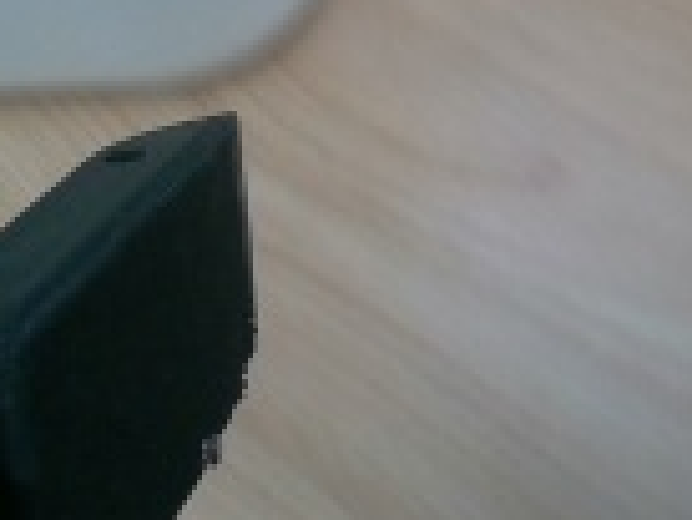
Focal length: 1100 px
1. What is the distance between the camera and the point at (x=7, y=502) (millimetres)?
approx. 71 millimetres
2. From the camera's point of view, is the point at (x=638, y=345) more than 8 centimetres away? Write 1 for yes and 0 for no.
1
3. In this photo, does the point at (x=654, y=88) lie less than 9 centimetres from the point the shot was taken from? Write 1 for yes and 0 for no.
0
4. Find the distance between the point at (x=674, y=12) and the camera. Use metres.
approx. 0.210 metres
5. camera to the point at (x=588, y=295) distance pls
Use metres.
approx. 0.186 metres
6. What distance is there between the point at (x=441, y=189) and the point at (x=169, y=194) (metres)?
approx. 0.123 metres
